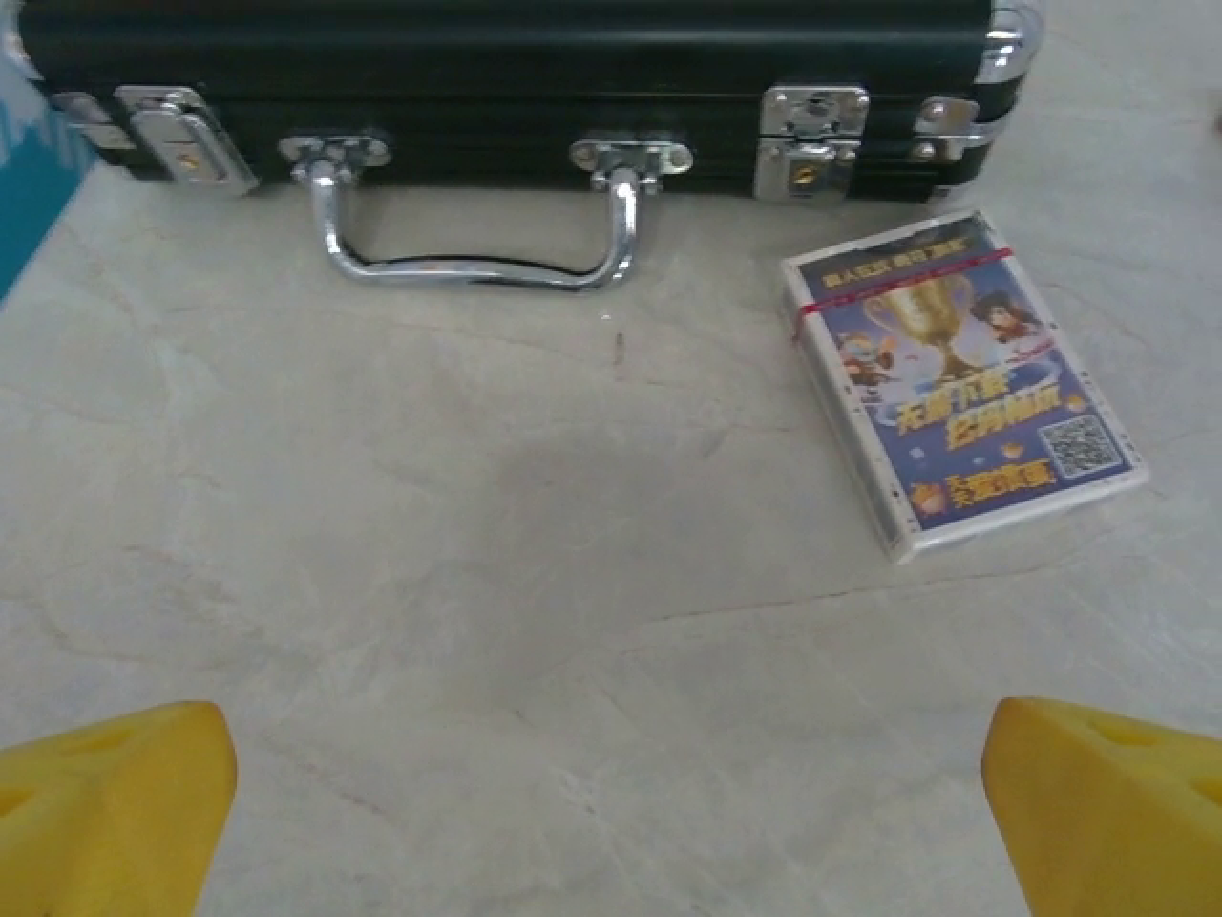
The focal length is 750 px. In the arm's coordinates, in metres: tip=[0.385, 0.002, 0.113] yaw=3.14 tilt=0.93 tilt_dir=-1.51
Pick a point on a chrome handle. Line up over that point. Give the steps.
Chrome handle: at (623, 226)
Where the gripper would land: (640, 790)
Gap right in the image ≈ 0.001 m
Gap up in the image ≈ 0.153 m
Image right, in the arm's axes = (cos(yaw), sin(yaw)) = (cos(3.14), sin(3.14)) = (-1.000, 0.002)
Image up, in the arm's axes = (-sin(yaw), cos(yaw)) = (-0.002, -1.000)
Move = gap right × image right + gap up × image up = 0.001 × (-1.000, 0.002) + 0.153 × (-0.002, -1.000) = (-0.001, -0.153) m
Goal = tip + move = (0.385, 0.002) + (-0.001, -0.153) = (0.384, -0.151) m
Length of the move = √((-0.001)² + (-0.153)²) = 0.153 m
Lined up before moving (within 0.02 m)? 0.153 ≥ 0.02, so no
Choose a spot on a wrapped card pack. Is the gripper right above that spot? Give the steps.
Wrapped card pack: at (957, 392)
Where the gripper would land: (640, 790)
Gap right in the image ≈ 0.084 m
Gap up in the image ≈ 0.090 m
Image right, in the arm's axes = (cos(yaw), sin(yaw)) = (cos(3.14), sin(3.14)) = (-1.000, 0.002)
Image up, in the arm's axes = (-sin(yaw), cos(yaw)) = (-0.002, -1.000)
Move = gap right × image right + gap up × image up = 0.084 × (-1.000, 0.002) + 0.090 × (-0.002, -1.000) = (-0.084, -0.090) m
Goal = tip + move = (0.385, 0.002) + (-0.084, -0.090) = (0.301, -0.088) m
Length of the move = √((-0.084)² + (-0.090)²) = 0.123 m
Lined up (within 0.02 m)? 0.123 ≥ 0.02, so no
